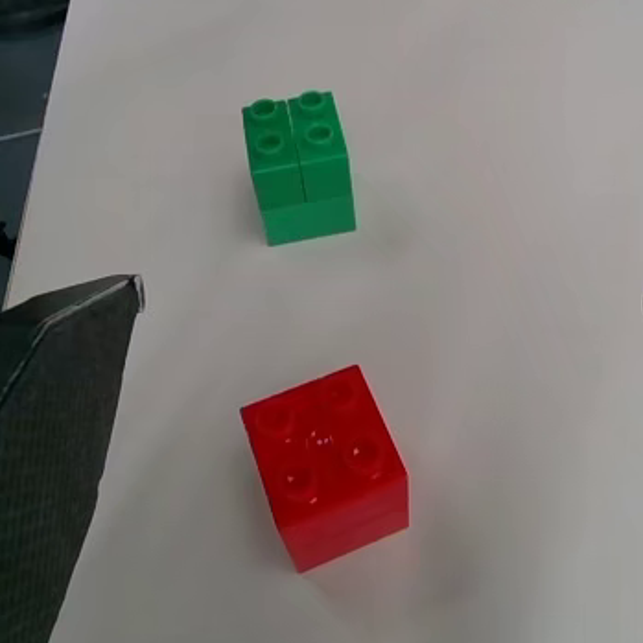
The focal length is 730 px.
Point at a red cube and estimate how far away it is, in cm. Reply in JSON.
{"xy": [321, 444], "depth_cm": 15.9}
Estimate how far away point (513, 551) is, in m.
0.176
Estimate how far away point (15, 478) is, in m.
0.064
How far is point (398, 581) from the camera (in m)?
0.175
